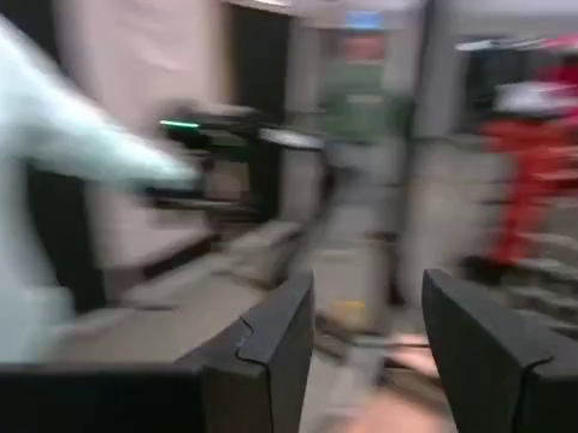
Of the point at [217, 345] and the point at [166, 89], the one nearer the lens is the point at [217, 345].
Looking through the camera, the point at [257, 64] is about 2.63 m away.
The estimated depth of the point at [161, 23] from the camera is 2.04 m.
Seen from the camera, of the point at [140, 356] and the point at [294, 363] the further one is the point at [140, 356].
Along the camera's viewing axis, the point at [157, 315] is 2.37 m out.
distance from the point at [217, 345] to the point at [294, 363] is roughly 0.02 m
